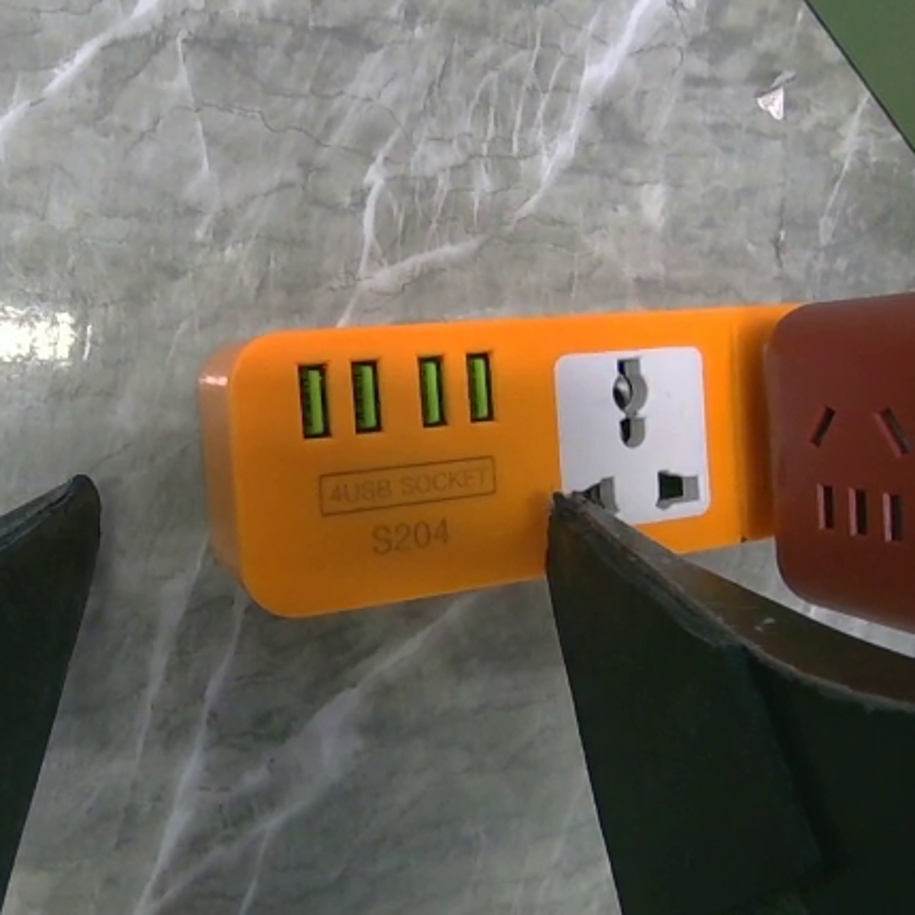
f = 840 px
Q1. Suppose the picture is reflected across a vertical line. Would the orange power strip then sit to the right or left of the red adapter?
A1. Right.

Q2. If the gripper moved sideways into the red adapter, which side of the gripper, right or left, would lead into the contact, as the camera sees it?
A2. Right.

